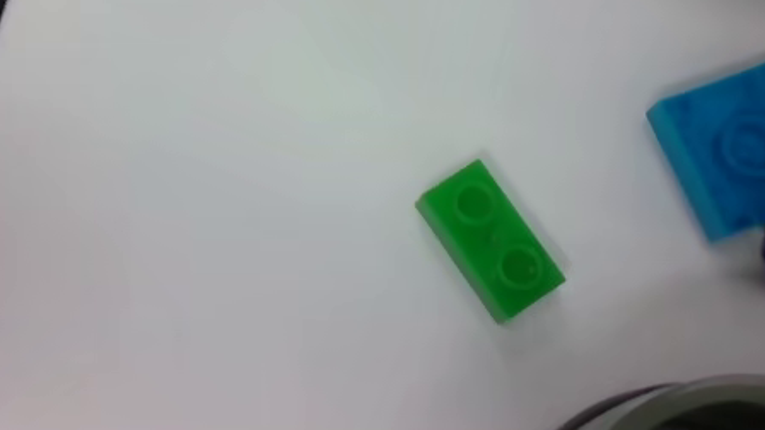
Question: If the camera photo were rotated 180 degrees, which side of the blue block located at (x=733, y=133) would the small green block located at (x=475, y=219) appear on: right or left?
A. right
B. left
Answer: A. right

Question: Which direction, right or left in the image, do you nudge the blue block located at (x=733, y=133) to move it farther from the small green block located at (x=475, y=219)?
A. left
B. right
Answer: B. right

